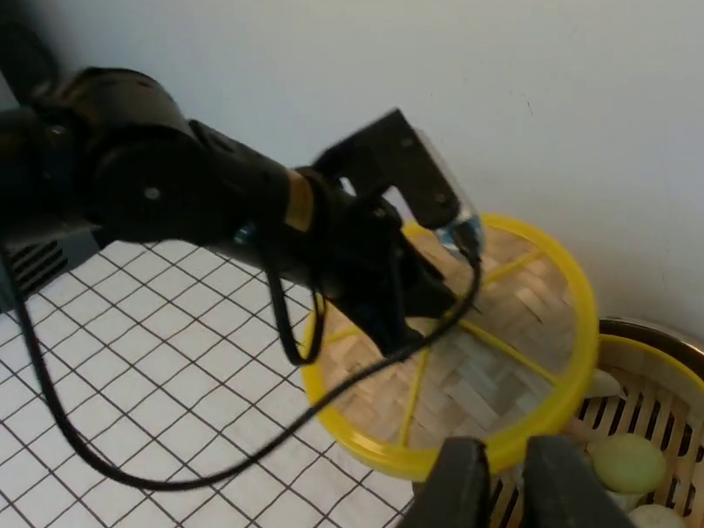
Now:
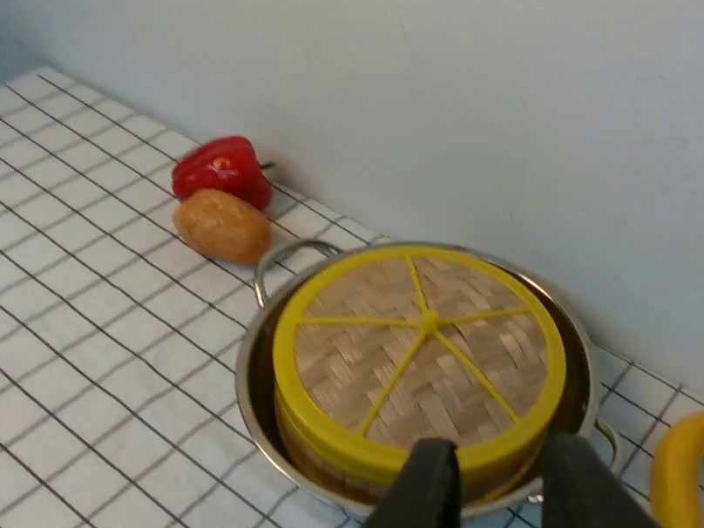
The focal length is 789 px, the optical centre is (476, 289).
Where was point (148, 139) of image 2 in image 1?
hidden
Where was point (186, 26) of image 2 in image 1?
[305, 143]
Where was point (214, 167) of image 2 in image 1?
hidden
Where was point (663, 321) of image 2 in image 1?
out of view
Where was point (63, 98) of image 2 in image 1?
hidden
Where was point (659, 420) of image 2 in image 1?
out of view
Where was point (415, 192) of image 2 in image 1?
hidden
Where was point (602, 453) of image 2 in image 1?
out of view
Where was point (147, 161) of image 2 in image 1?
hidden
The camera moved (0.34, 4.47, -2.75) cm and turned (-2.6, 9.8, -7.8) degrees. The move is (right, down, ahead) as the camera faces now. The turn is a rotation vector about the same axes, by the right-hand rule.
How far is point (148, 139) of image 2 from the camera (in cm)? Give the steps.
Same point in image 1: hidden, so can't triangulate
Depth by eye ≈ 87.9 cm
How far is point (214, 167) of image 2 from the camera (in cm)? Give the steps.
Same point in image 1: hidden, so can't triangulate
Depth by eye ≈ 77.0 cm
